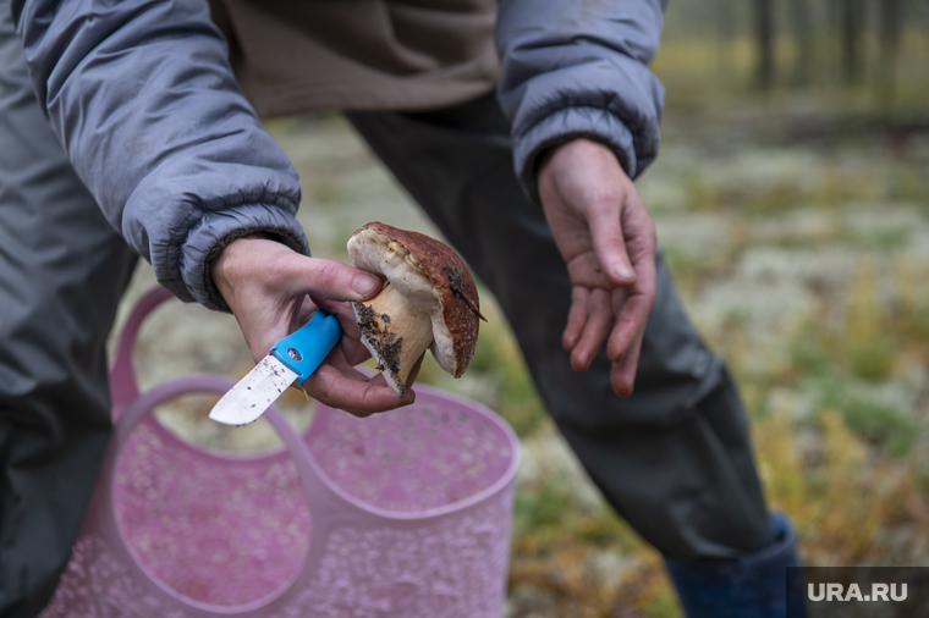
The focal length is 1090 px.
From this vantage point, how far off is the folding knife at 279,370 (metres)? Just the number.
0.575
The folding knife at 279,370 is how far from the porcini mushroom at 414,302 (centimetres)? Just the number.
8.3
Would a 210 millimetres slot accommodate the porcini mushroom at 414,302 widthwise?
Yes.
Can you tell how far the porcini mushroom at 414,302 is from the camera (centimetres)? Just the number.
59.9
